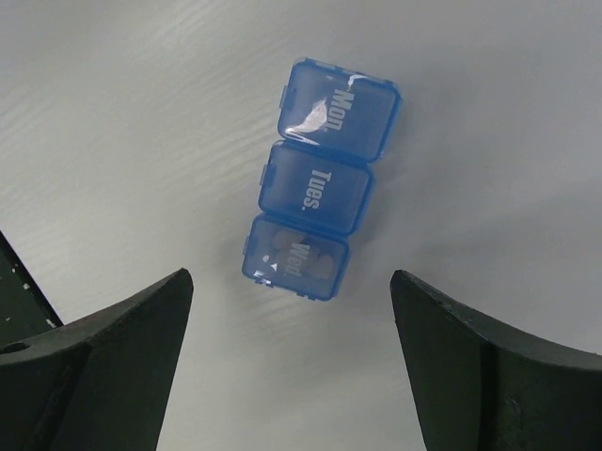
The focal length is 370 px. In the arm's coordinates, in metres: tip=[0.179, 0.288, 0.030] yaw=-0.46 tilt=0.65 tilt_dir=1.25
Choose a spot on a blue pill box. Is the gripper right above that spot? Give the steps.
Blue pill box: at (340, 110)
Where the gripper would land: (291, 278)
Error right in the picture ≈ 0.017 m
Error up in the picture ≈ 0.064 m
Picture right, in the arm's axes = (cos(yaw), sin(yaw)) = (cos(-0.46), sin(-0.46)) = (0.896, -0.444)
Picture up, in the arm's axes = (-sin(yaw), cos(yaw)) = (0.444, 0.896)
Move = error right · picture right + error up · picture up = 0.017 · (0.896, -0.444) + 0.064 · (0.444, 0.896) = (0.044, 0.050) m
Target = tip + move = (0.179, 0.288) + (0.044, 0.050) = (0.223, 0.338) m
Distance to move = √(0.044² + 0.050²) = 0.067 m
Lined up (within 0.02 m)? 0.067 ≥ 0.02, so no
